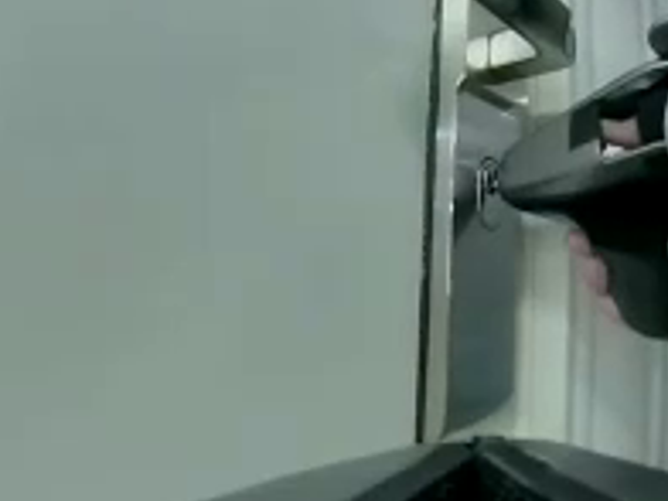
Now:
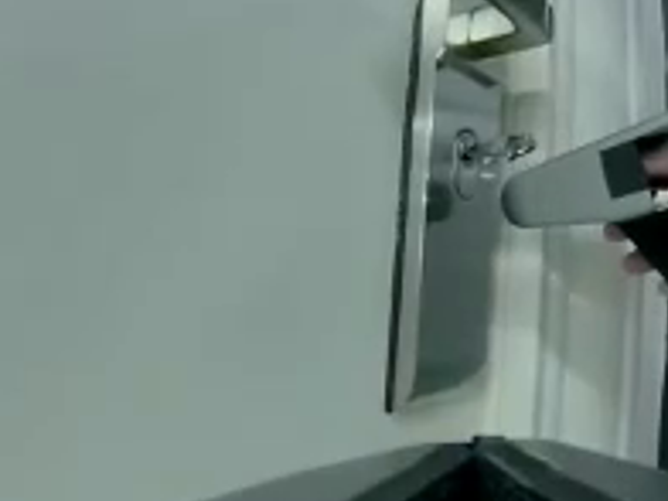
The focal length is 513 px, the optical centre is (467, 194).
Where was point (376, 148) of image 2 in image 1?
[396, 172]
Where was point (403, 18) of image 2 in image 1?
[421, 43]
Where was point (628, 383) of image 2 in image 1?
[656, 401]
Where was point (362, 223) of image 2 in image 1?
[388, 256]
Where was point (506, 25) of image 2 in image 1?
[526, 49]
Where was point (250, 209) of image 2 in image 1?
[275, 250]
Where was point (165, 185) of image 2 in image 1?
[187, 232]
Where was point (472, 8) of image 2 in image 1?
[491, 31]
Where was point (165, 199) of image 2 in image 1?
[188, 246]
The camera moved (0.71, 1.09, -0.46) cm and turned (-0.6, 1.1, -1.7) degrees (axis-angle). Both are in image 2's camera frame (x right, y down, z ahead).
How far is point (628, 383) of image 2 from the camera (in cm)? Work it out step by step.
Same point in image 1: (656, 401)
Lens distortion: too large to triangulate
Depth ≈ 34.9 cm
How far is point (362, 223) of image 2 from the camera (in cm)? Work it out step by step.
Same point in image 1: (388, 256)
Lens distortion: small
Without the rotation = (388, 256) rotated by (0.6, -1.1, 1.7) degrees = (376, 248)
Shift in y = 248 - 223 = 25 px
Pixels from centre = 248 - 194 = 54 px
Depth = (focal length * move down - pixels from centre * move ahead) / shift = (513 * 1.09 - 54 * (-0.46)) / 25 = (559.17 - (-24.84)) / 25 = 584.01 / 25 = 23.4 cm
